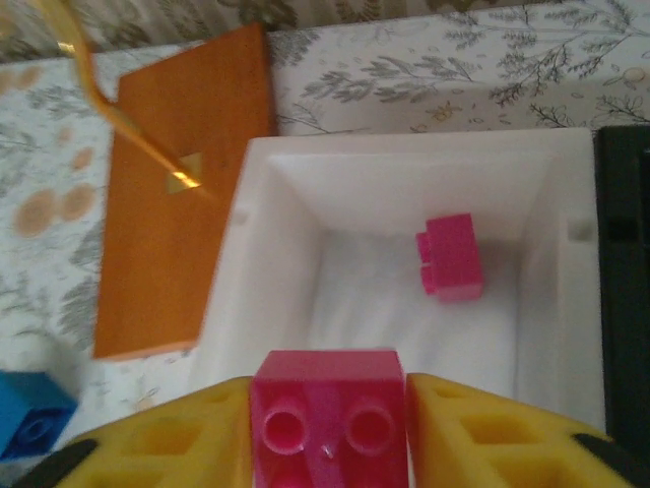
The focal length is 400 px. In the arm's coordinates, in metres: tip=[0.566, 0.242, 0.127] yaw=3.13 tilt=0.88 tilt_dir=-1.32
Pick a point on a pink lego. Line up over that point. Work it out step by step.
Pink lego: pixel (328, 412)
Going straight down, the gripper lands at: (333, 394)
Gap right in the image ≈ 0.004 m
Gap up in the image ≈ -0.003 m
Image right, in the arm's axes = (cos(yaw), sin(yaw)) = (cos(3.13), sin(3.13)) = (-1.000, 0.012)
Image up, in the arm's axes = (-sin(yaw), cos(yaw)) = (-0.012, -1.000)
Move = gap right × image right + gap up × image up = 0.004 × (-1.000, 0.012) + (-0.003) × (-0.012, -1.000) = (-0.004, 0.003) m
Target = tip + move = (0.566, 0.242) + (-0.004, 0.003) = (0.562, 0.245) m
Length of the move = √((-0.004)² + 0.003²) = 0.005 m
Lined up already (within 0.02 m)? 0.005 < 0.02, so yes
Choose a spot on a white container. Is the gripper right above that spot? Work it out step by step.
White container: pixel (319, 263)
Going straight down, the gripper lands at: (333, 394)
Gap right in the image ≈ -0.033 m
Gap up in the image ≈ 0.069 m
Image right, in the arm's axes = (cos(yaw), sin(yaw)) = (cos(3.13), sin(3.13)) = (-1.000, 0.012)
Image up, in the arm's axes = (-sin(yaw), cos(yaw)) = (-0.012, -1.000)
Move = gap right × image right + gap up × image up = -0.033 × (-1.000, 0.012) + 0.069 × (-0.012, -1.000) = (0.032, -0.069) m
Target = tip + move = (0.566, 0.242) + (0.032, -0.069) = (0.598, 0.173) m
Length of the move = √(0.032² + (-0.069)²) = 0.076 m
Lined up (within 0.02 m)? 0.076 ≥ 0.02, so no
